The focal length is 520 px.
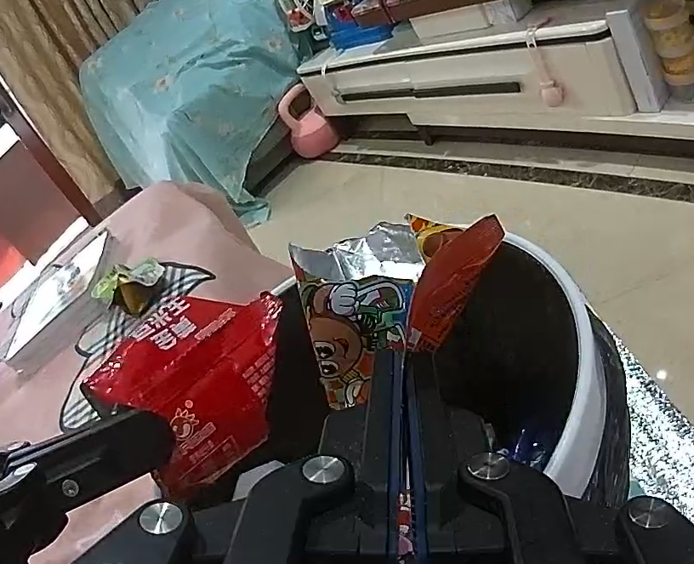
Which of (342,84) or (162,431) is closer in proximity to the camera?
(162,431)

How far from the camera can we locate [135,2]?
2.198m

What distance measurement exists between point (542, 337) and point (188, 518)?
195 millimetres

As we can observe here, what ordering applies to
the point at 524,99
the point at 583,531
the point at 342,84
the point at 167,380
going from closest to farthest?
the point at 583,531 → the point at 167,380 → the point at 524,99 → the point at 342,84

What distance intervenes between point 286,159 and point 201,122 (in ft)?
1.276

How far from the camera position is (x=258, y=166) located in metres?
1.822

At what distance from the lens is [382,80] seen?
1.365 meters

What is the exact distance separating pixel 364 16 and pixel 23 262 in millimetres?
3409

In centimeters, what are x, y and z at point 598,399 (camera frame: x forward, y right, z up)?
(14.5, 7.6, -3.8)

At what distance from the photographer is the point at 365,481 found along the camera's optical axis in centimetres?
8.3

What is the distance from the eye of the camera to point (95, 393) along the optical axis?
15.9cm

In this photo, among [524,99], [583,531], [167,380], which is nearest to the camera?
[583,531]

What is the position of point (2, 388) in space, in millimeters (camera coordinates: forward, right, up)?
(554, -438, -145)

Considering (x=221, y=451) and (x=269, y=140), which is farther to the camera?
(x=269, y=140)

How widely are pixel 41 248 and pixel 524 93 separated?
3690 millimetres

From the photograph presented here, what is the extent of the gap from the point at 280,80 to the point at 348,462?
179.2cm

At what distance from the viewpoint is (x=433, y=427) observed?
0.094m

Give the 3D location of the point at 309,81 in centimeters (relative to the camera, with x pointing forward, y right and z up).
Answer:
(167.6, -13.6, 67.2)

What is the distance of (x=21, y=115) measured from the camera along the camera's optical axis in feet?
7.052

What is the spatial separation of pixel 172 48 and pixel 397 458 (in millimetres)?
2024

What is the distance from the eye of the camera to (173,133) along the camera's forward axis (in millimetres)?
1610

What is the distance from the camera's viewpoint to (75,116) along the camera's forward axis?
2.197 m

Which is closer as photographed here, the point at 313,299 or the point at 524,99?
the point at 313,299
